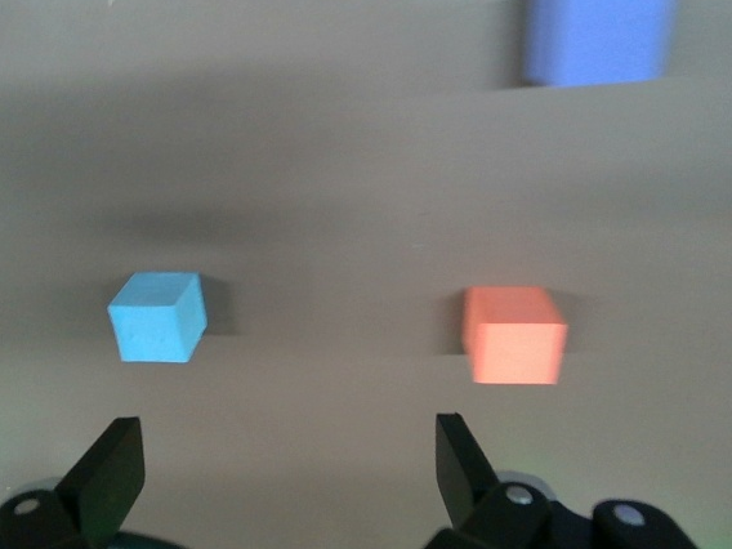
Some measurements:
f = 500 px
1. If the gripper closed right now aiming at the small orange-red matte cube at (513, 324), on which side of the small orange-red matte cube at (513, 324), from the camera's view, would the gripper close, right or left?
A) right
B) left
B
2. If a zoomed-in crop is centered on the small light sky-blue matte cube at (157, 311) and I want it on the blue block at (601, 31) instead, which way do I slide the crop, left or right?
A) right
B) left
A
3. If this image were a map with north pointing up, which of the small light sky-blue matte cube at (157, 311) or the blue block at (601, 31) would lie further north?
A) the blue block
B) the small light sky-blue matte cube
A
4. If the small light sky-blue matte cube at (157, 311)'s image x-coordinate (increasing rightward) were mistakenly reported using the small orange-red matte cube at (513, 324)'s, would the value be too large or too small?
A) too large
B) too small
A
